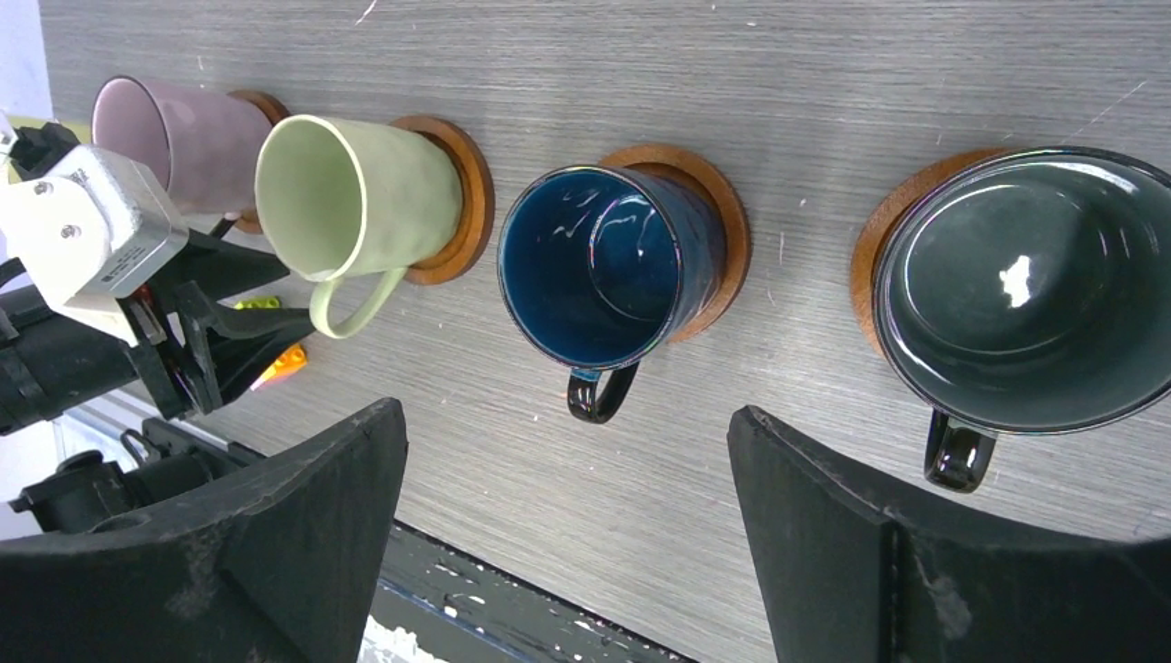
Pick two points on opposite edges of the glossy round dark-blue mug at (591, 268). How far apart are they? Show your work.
Actual span ~ 9.1 cm
Opposite edges: (515, 204), (672, 335)
Span in pixels = sqrt((672 - 515)**2 + (335 - 204)**2) = 204 px
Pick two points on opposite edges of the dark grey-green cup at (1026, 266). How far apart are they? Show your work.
Actual span ~ 9.0 cm
Opposite edges: (990, 159), (1083, 429)
Span in pixels = sqrt((1083 - 990)**2 + (429 - 159)**2) = 286 px
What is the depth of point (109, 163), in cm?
21.1
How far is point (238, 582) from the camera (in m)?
0.07
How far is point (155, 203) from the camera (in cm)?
22.6
